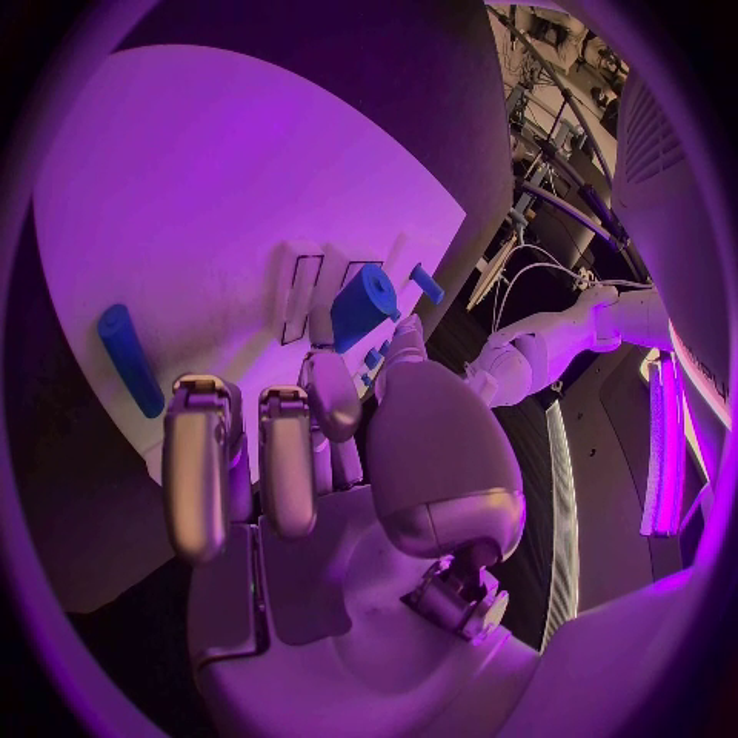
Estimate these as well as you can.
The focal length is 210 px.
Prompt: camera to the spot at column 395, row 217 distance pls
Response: Roughly 15.3 centimeters

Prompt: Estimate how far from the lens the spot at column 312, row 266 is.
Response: Roughly 10.9 centimeters

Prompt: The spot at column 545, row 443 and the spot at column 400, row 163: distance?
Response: Roughly 268.4 centimeters

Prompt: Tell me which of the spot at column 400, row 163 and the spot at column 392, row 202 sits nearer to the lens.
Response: The spot at column 400, row 163

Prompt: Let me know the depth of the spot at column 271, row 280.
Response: Roughly 10.8 centimeters

